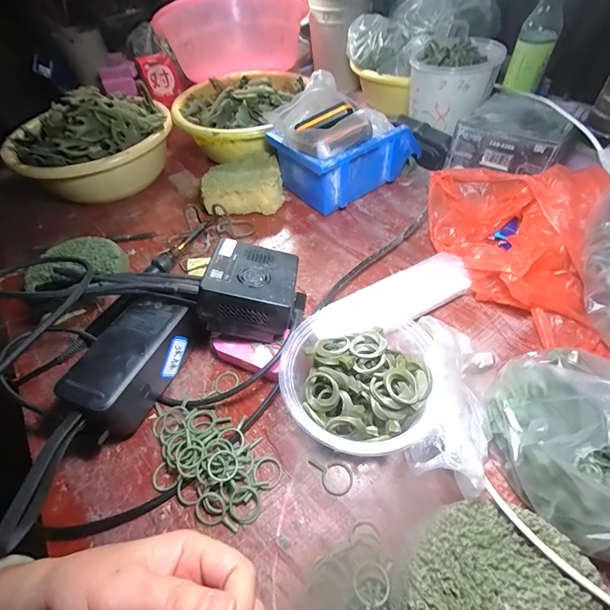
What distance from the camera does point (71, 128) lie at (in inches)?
16.93

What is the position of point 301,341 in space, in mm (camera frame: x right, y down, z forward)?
(-3, 28, 262)

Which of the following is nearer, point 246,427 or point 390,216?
point 246,427

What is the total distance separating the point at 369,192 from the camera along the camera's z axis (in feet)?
1.559

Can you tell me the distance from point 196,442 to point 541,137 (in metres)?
0.454

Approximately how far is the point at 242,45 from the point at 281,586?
737 millimetres

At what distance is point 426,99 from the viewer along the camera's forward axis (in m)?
0.459

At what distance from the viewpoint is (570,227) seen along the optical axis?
1.066 feet

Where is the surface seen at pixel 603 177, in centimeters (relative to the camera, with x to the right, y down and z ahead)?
(29.4, -12.5, 33.1)

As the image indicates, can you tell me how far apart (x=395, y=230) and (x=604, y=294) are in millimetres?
214

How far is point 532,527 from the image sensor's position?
0.613ft

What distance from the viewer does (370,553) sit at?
8.54 inches

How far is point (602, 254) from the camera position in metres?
0.297

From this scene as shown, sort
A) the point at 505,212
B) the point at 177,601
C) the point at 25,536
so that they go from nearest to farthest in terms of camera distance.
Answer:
the point at 177,601, the point at 25,536, the point at 505,212

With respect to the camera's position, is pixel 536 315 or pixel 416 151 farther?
pixel 416 151

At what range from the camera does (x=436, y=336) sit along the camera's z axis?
0.254 meters

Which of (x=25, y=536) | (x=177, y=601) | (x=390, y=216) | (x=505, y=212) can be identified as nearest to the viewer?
(x=177, y=601)

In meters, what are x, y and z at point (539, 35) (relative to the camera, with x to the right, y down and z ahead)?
(0.321, -0.369, 0.460)

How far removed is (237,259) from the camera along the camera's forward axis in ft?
0.968

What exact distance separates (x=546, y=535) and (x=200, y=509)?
0.714 ft

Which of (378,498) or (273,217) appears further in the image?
(273,217)

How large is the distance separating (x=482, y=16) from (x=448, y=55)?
208mm

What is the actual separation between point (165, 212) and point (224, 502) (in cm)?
39.1
